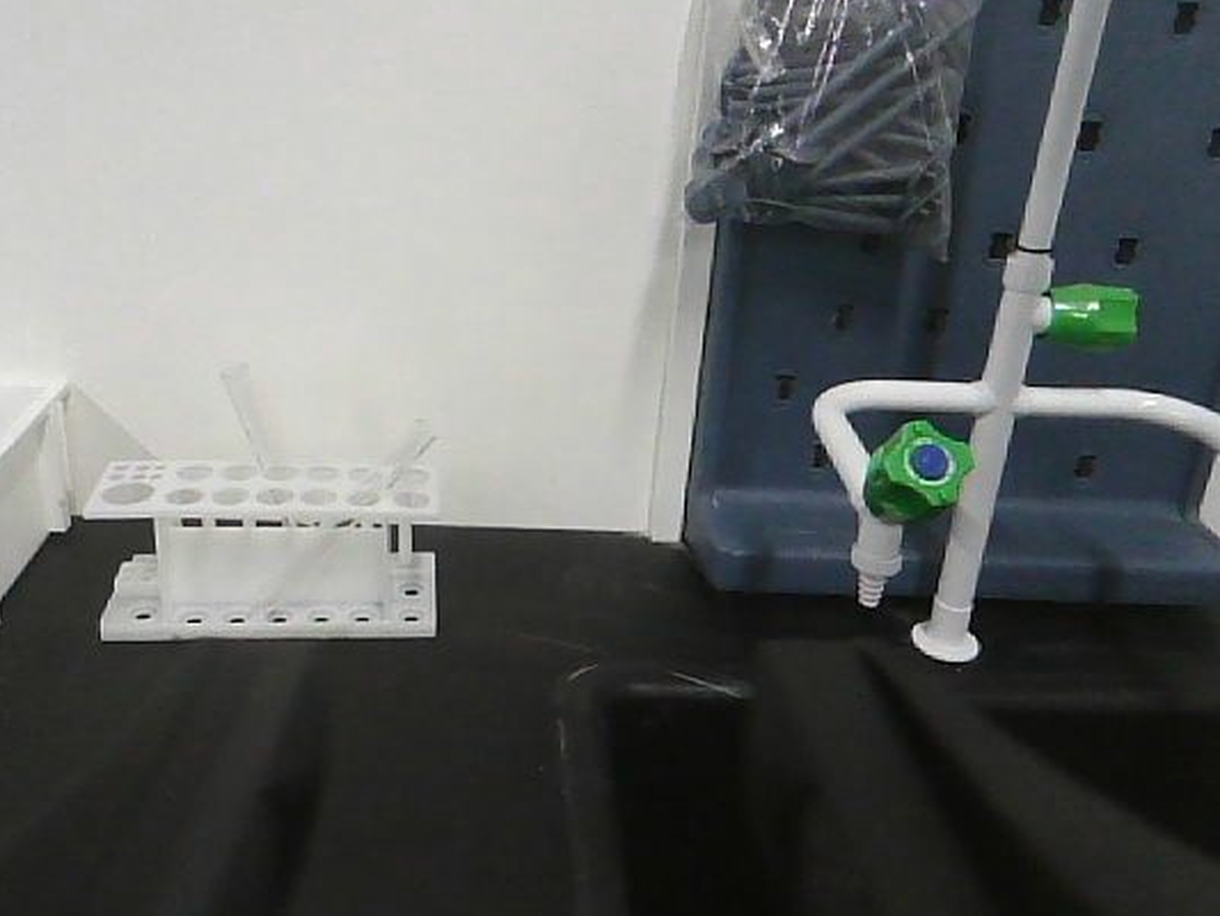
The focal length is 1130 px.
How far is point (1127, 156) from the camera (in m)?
0.795
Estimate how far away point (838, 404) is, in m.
0.680
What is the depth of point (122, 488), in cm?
73.5
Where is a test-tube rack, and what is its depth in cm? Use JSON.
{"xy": [291, 546], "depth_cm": 76.8}
